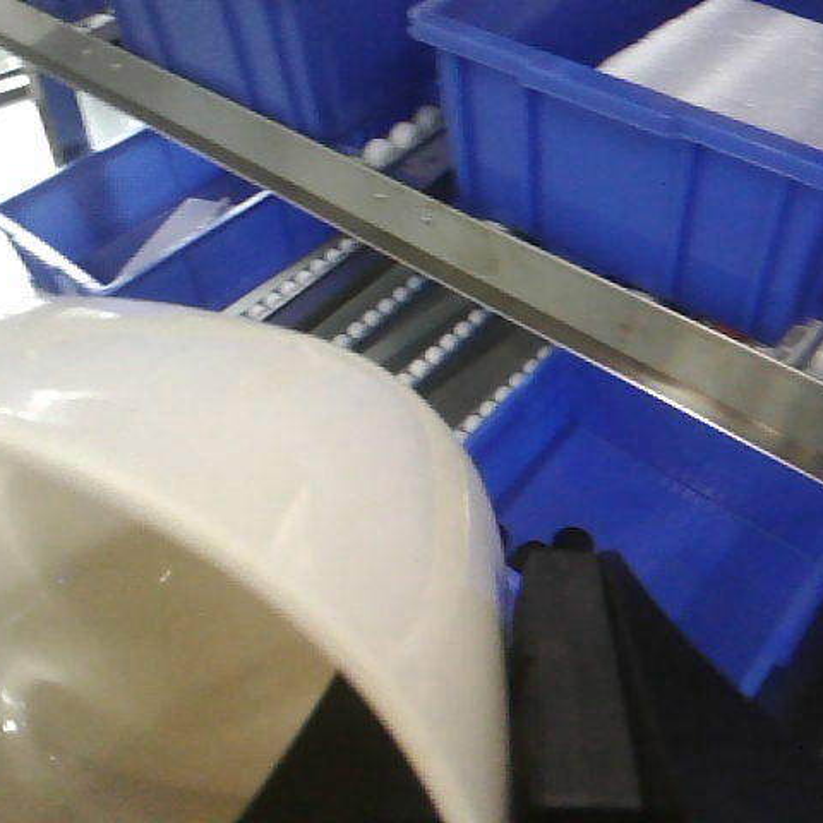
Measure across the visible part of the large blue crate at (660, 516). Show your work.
True size ≈ 44.7 cm
Opposite edges: (490, 417), (817, 608)
Size in pixels = sqrt((817 - 490)^2 + (608 - 417)^2) = 379 px
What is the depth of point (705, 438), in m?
1.118
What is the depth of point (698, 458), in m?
1.148
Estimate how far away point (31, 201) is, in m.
1.454
